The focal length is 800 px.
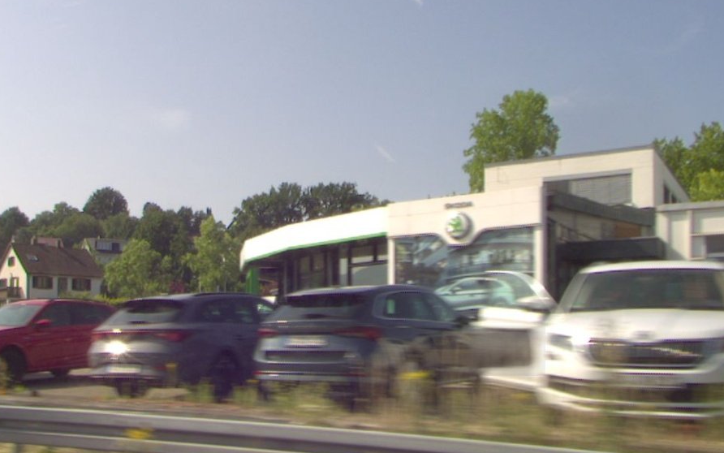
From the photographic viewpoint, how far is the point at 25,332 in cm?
1308

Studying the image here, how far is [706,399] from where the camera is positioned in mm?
6707

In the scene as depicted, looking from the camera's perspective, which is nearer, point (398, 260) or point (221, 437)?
point (221, 437)

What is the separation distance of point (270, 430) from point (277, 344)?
130 inches

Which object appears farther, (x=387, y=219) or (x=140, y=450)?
(x=387, y=219)

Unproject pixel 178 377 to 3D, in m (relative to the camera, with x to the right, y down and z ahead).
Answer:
(-2.26, 1.78, 9.48)

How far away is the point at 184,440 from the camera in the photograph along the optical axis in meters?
6.07

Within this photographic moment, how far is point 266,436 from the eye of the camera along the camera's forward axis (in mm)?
5886

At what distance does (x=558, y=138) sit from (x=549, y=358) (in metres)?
67.9

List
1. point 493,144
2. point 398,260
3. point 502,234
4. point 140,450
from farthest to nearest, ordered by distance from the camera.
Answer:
point 493,144 > point 398,260 > point 502,234 > point 140,450

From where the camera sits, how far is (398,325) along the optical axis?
29.7 ft

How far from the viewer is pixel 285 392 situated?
755 cm

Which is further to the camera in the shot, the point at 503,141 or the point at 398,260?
the point at 503,141

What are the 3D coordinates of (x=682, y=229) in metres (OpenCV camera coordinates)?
(10.03, 0.18, 27.36)

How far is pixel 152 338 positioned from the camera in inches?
377

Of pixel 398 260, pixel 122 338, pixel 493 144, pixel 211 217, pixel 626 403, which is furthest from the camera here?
pixel 211 217

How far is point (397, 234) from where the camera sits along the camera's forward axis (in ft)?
85.9

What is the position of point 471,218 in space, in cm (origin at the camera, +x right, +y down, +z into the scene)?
(315, -16, 2467)

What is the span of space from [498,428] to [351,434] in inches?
46.5

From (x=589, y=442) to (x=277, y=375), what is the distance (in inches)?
160

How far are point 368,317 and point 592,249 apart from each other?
19.7 meters

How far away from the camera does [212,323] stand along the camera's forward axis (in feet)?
33.4

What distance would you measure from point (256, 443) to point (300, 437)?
367mm
